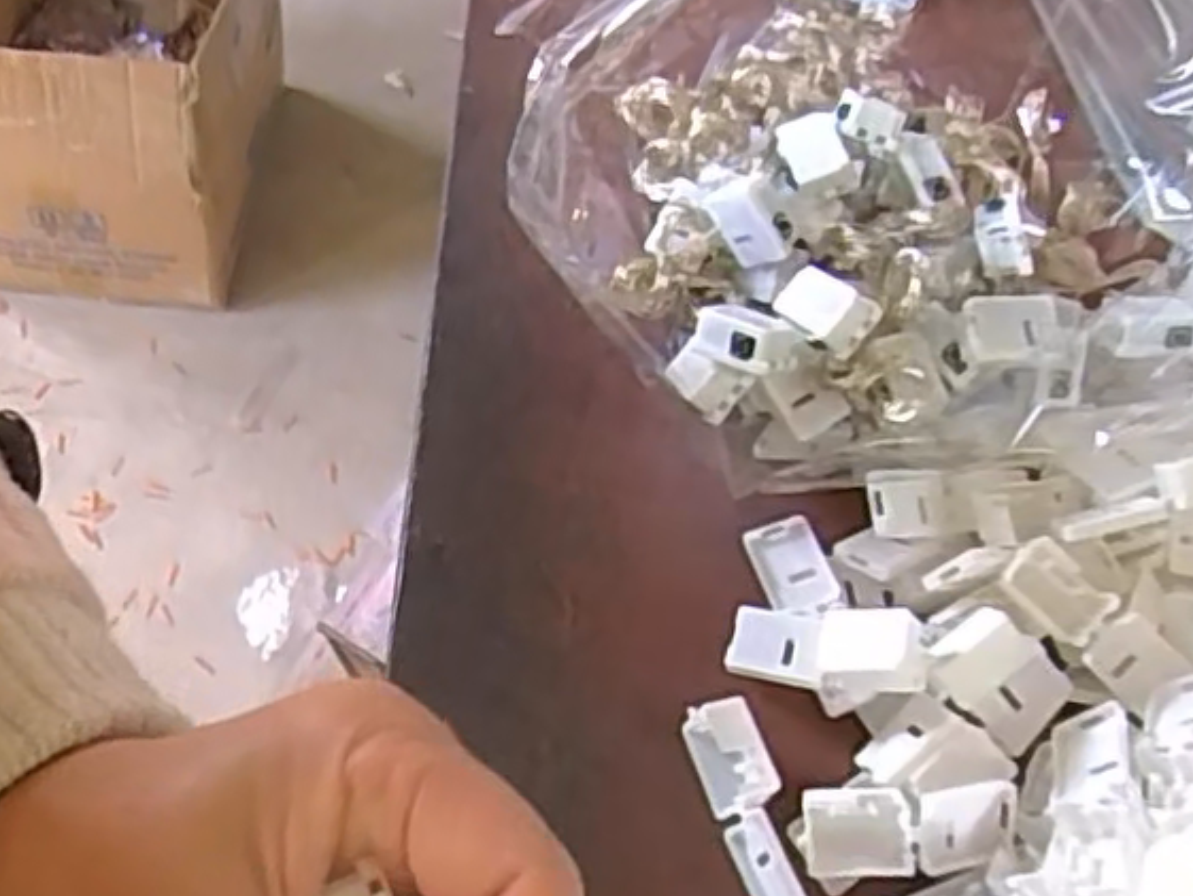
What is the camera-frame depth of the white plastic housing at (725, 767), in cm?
32.3
